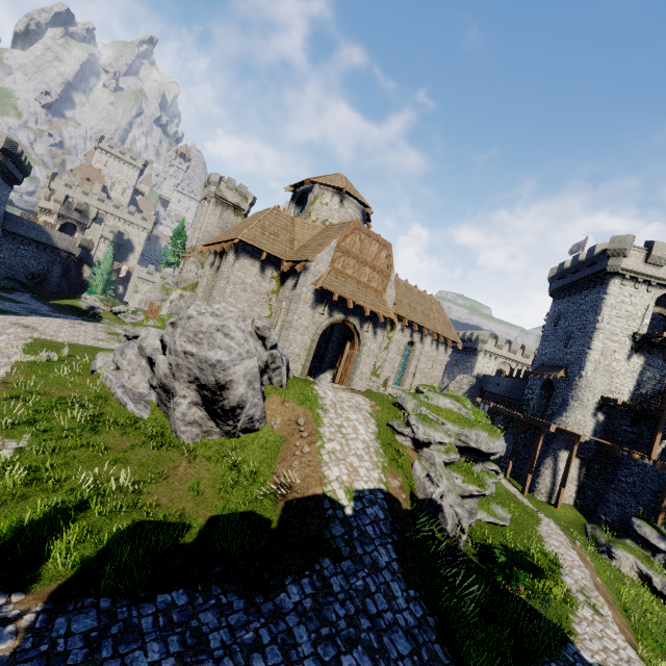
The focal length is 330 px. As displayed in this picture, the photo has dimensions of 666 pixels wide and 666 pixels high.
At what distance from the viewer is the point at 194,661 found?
5754mm

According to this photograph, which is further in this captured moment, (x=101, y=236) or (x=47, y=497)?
(x=101, y=236)

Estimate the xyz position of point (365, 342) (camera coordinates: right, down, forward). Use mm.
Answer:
(1993, 601, 20250)

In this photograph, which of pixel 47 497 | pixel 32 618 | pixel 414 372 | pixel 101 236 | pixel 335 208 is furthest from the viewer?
pixel 101 236

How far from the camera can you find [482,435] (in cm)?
1731

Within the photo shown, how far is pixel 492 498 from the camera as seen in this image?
756 inches

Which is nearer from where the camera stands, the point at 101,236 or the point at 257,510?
the point at 257,510

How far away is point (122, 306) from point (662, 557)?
5846 cm

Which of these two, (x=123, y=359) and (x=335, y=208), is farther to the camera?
(x=335, y=208)

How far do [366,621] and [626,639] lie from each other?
1107cm

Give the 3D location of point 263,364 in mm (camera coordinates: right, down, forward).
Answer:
(-2986, 1369, 14367)

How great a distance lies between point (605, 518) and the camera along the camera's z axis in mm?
23359

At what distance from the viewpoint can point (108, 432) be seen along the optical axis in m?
12.4

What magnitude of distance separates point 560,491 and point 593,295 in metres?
17.5

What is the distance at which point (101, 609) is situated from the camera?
20.9 feet

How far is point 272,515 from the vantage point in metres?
10.1

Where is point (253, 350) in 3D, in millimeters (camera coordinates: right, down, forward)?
(-2943, 635, 12312)

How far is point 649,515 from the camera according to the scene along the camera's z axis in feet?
69.1

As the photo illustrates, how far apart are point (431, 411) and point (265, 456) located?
8.85 m

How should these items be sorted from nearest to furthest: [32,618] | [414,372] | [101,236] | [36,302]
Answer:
[32,618]
[414,372]
[36,302]
[101,236]

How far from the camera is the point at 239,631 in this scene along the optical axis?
21.3ft

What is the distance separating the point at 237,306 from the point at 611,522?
2865cm

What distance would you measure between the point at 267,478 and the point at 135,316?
41889mm
